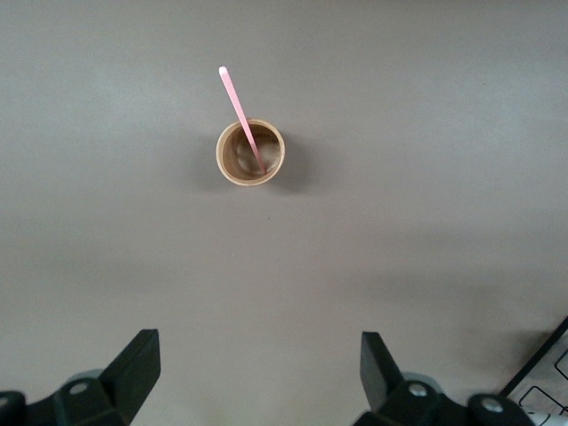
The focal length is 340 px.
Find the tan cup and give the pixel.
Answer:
(250, 153)

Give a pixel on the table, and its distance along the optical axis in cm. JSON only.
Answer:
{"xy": [259, 374], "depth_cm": 60.8}

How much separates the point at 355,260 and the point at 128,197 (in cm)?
38.1

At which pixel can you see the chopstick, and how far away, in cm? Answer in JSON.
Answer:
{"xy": [238, 108], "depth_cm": 36.8}

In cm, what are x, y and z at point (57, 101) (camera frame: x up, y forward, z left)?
(17.3, 52.2, 35.2)

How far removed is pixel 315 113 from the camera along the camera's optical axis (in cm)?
51.7

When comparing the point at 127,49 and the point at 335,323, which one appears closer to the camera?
the point at 127,49

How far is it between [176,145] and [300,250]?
0.26m

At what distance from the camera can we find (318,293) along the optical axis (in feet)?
1.89

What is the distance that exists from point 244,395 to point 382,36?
25.02 inches

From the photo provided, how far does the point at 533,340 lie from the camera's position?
0.58m

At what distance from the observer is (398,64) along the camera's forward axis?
19.71 inches

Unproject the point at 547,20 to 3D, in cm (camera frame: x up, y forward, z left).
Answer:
(27.5, 48.5, -37.1)

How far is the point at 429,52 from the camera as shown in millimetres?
496

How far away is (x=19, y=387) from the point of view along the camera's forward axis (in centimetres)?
62.4

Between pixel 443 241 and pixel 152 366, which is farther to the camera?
pixel 443 241

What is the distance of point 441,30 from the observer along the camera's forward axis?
0.49 m

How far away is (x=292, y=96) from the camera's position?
0.51 m

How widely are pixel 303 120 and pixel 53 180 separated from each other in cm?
40.9

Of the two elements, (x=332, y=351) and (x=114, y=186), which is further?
(x=332, y=351)
